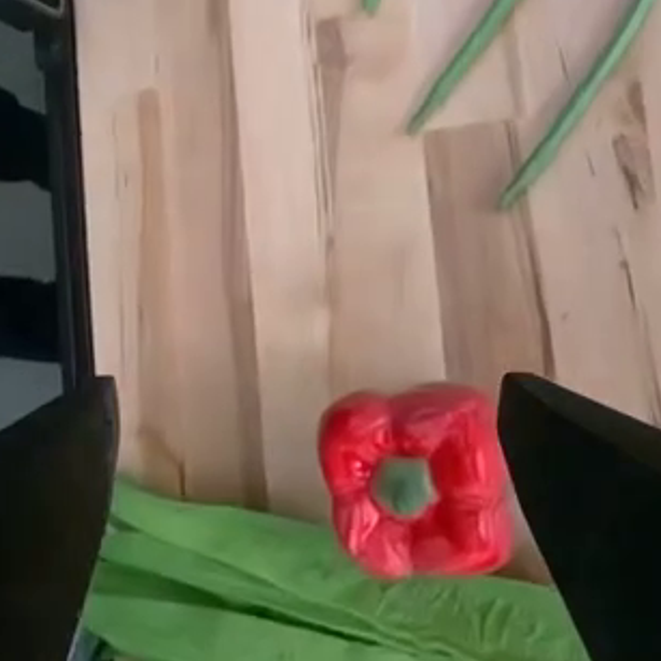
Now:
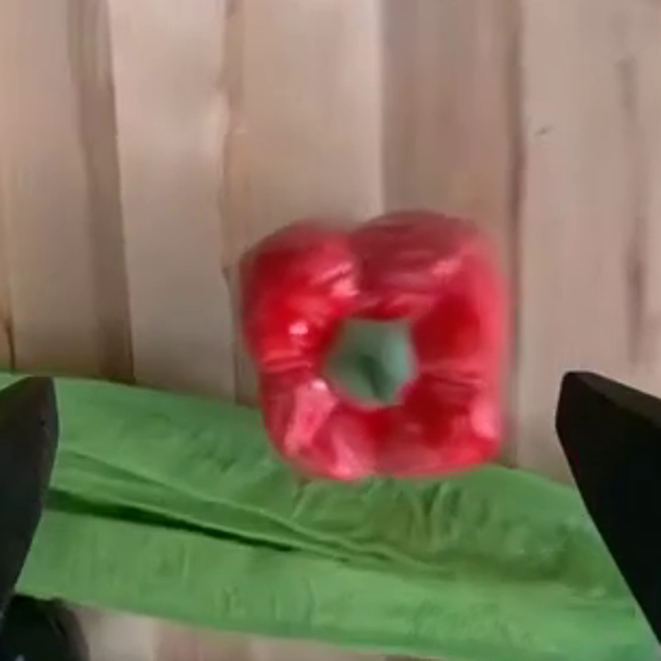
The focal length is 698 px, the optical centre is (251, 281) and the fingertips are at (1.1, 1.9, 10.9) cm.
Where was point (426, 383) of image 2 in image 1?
[443, 502]
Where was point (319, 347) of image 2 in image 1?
[369, 477]
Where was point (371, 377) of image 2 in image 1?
[405, 499]
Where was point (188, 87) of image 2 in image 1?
[302, 301]
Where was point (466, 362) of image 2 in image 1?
[470, 488]
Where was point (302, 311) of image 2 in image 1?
[356, 451]
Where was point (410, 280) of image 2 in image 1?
[424, 429]
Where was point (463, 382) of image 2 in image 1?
[470, 502]
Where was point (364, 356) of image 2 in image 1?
[400, 483]
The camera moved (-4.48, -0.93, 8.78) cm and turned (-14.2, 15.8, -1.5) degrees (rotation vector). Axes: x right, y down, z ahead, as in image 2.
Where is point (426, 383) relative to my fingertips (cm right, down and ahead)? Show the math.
Match in image 1: (443, 502)
Lens distortion: small
Without the rotation = (443, 502) rotated by (14.2, -15.8, 1.5) degrees = (238, 319)
Disparity in x = 238 - 426 = -188 px
Pixels from centre = 238 - 251 = -13 px
Depth = (focal length * move right - pixels from centre * move ahead) / disparity = (698 * (-4.48) - (-13) * 8.78) / (-188) = (-3127.04 - (-114.14)) / (-188) = -3012.9 / (-188) = 16.0 cm
Right of the camera = (x - centre x) * depth / focal length = (426 - 251) * 16.0 / 698 = 4.0 cm
Down from the camera = (y - centre y) * depth / focal length = (383 - 281) * 16.0 / 698 = 2.3 cm
Offset = (right, down, depth) - fingertips = (4.0, 2.3, 16.0) - (1.1, 1.9, 10.9) = (2.9, 0.4, 5.1) cm
If I closed now, would that point be between the fingertips? no
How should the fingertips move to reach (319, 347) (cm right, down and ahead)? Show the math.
Match in image 1: (369, 477)
Lens distortion: small
Without the rotation = (369, 477) rotated by (14.2, -15.8, 1.5) degrees = (171, 298)
Disparity in x = 171 - 319 = -148 px
Pixels from centre = 171 - 251 = -80 px
Depth = (focal length * move right - pixels from centre * move ahead) / disparity = (698 * (-4.48) - (-80) * 8.78) / (-148) = (-3127.04 - (-702.4)) / (-148) = -2424.64 / (-148) = 16.4 cm
Right of the camera = (x - centre x) * depth / focal length = (319 - 251) * 16.4 / 698 = 1.6 cm
Down from the camera = (y - centre y) * depth / focal length = (347 - 281) * 16.4 / 698 = 1.6 cm
Offset = (right, down, depth) - fingertips = (1.6, 1.6, 16.4) - (1.1, 1.9, 10.9) = (0.5, -0.3, 5.5) cm
If I closed now, would that point be between the fingertips? no
